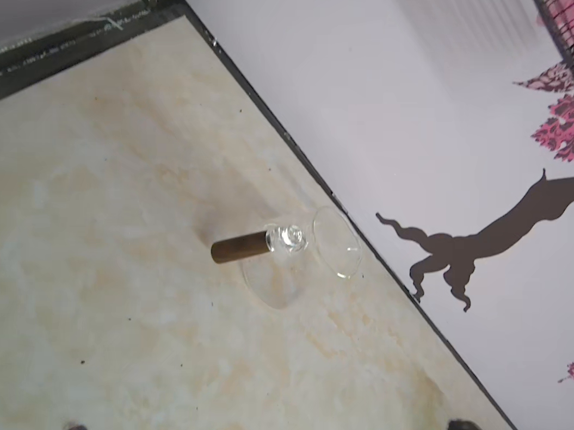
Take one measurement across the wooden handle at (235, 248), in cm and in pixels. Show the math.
Actual size: about 6.0 cm
Opposite edges: (211, 254), (267, 241)
Size in the image = sqrt((267 - 211)^2 + (254 - 241)^2) = 57 px
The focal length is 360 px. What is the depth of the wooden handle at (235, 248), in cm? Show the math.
Depth = focal length * actual size / size in the image = 360 * 6.0 / 57 = 37.9 cm
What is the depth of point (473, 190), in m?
0.550
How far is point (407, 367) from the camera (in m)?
0.583
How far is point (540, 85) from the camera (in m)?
0.440
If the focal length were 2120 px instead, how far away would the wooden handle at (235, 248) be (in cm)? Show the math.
Depth = focal length * actual size / size in the image = 2120 * 6.0 / 57 = 223.2 cm
